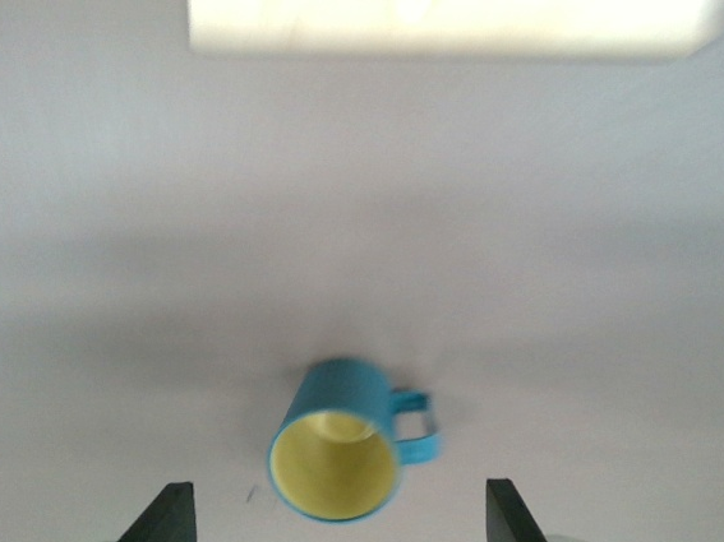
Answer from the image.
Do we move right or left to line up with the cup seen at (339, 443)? My answer: left.
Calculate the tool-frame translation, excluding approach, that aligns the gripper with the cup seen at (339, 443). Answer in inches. Go 0.5 inches to the left and 2.7 inches down.
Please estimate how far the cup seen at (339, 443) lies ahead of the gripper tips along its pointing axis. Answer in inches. The cup seen at (339, 443) is 8.3 inches ahead.
